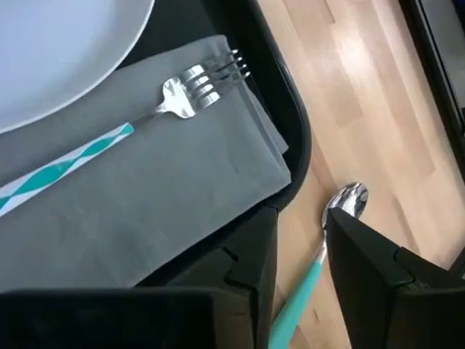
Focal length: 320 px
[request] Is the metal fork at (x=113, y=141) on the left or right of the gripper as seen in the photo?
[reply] left
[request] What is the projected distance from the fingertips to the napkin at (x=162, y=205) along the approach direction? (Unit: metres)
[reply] 0.088 metres
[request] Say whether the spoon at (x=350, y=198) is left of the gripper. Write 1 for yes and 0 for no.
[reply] 0
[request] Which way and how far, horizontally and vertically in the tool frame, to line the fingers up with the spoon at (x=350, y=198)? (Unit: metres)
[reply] right by 0.056 metres; down by 0.074 metres
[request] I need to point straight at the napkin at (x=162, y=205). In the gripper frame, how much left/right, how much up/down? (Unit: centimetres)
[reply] left by 8.4 centimetres; down by 3.8 centimetres
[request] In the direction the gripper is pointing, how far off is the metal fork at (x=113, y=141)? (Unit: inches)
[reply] 3.5 inches
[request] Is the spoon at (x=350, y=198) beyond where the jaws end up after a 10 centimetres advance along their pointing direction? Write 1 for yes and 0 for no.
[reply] 1
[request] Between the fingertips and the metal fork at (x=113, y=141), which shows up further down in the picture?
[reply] the fingertips
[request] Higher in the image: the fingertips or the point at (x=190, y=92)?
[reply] the point at (x=190, y=92)
